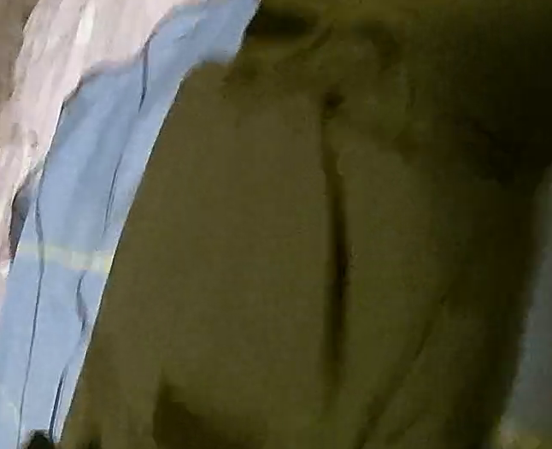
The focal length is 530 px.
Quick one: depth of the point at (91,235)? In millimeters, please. The depth is 307 mm.
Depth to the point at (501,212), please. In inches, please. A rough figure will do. Close to 4 in.
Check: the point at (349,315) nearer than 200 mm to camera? Yes
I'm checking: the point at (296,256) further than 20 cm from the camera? No
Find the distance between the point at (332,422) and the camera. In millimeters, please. Approximately 98 mm.
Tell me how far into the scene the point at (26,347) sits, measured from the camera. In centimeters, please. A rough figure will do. The point at (26,347) sits about 40 cm away.
